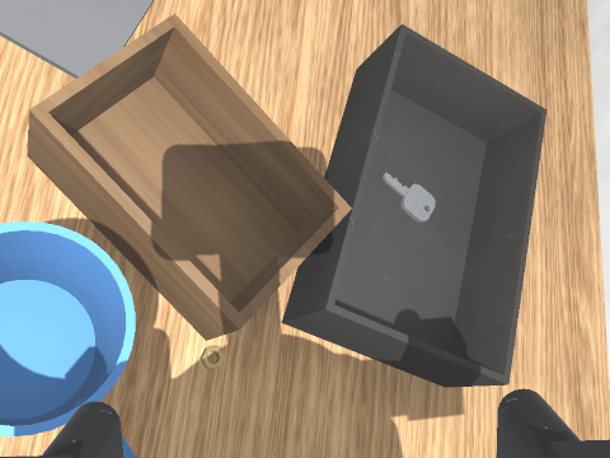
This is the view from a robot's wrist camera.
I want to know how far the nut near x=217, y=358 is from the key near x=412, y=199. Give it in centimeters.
15.3 centimeters
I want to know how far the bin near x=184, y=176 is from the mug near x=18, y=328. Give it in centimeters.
10.8 centimeters
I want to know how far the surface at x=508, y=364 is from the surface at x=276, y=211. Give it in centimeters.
14.5 centimeters
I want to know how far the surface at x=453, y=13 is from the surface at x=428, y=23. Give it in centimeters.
2.6 centimeters
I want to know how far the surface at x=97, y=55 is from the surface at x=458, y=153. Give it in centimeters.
23.0 centimeters
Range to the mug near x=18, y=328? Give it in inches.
10.3 inches
